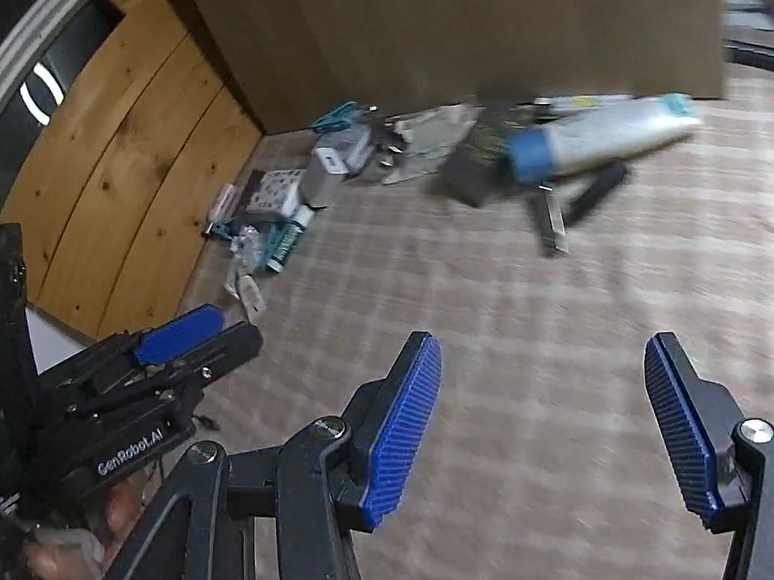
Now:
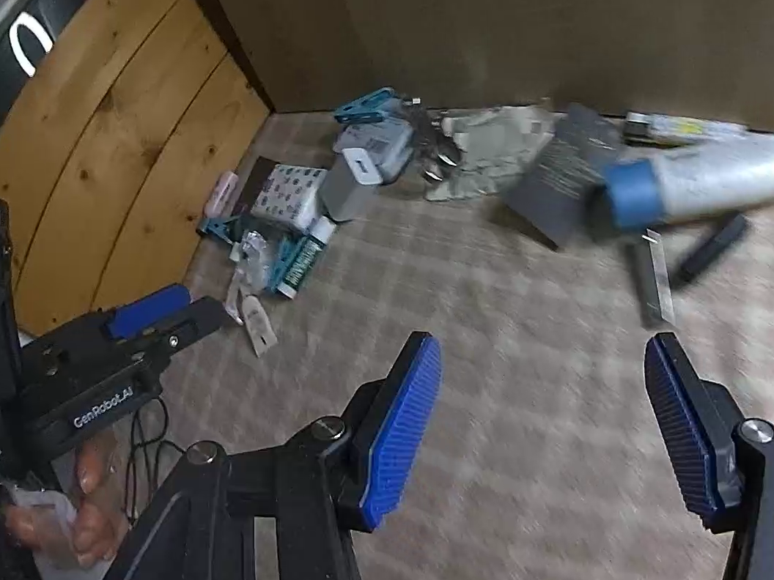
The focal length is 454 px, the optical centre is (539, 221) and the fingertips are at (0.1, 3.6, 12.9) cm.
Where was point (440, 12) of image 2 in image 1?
[385, 36]
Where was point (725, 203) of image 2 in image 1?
[605, 153]
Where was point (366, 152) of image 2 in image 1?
[334, 150]
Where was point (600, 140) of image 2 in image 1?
[513, 122]
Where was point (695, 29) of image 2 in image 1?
[572, 22]
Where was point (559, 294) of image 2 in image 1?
[478, 239]
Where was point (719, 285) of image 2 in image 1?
[605, 219]
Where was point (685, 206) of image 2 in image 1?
[572, 159]
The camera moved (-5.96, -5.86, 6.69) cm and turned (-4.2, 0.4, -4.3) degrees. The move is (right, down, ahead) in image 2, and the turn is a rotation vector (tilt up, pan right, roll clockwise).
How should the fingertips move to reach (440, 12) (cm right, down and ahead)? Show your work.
In image 1: (385, 36)
Lens distortion: too large to triangulate
Depth ≈ 29.6 cm
Right of the camera ≈ -7.1 cm
Down from the camera ≈ -15.0 cm
From the fingertips = (right, down, depth) − fingertips = (-7.1, -15.0, 29.6) − (0.1, 3.6, 12.9) = (-7.2, -18.6, 16.7) cm
Would closing now pinch that exact spot? no
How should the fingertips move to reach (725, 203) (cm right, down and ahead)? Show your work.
In image 1: (605, 153)
Lens distortion: too large to triangulate
Depth ≈ 25.5 cm
Right of the camera ≈ 11.1 cm
Down from the camera ≈ -1.1 cm
From the fingertips = (right, down, depth) − fingertips = (11.1, -1.1, 25.5) − (0.1, 3.6, 12.9) = (11.0, -4.7, 12.6) cm
Would closing now pinch that exact spot? no
